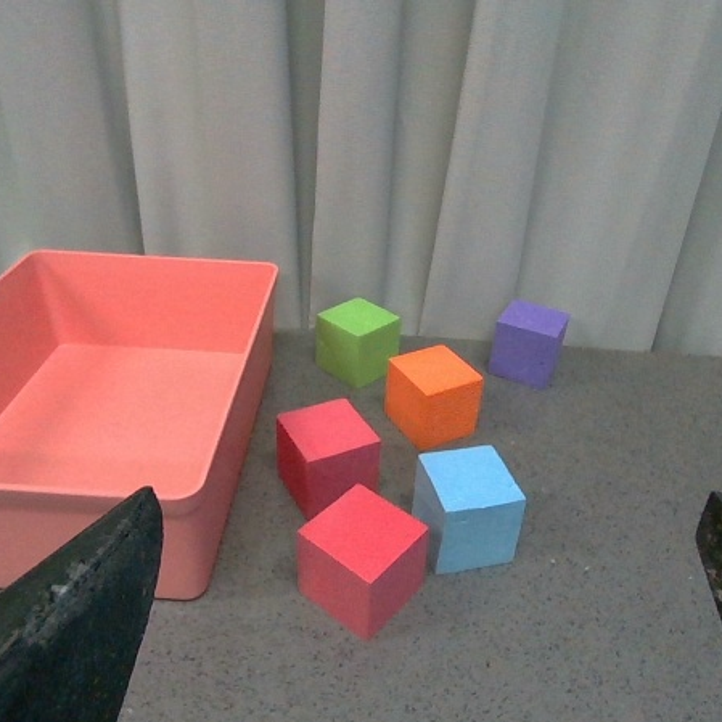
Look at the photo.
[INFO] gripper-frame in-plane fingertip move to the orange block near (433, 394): 4.6 centimetres right; 19.7 centimetres down
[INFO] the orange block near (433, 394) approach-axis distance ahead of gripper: 38.0 centimetres
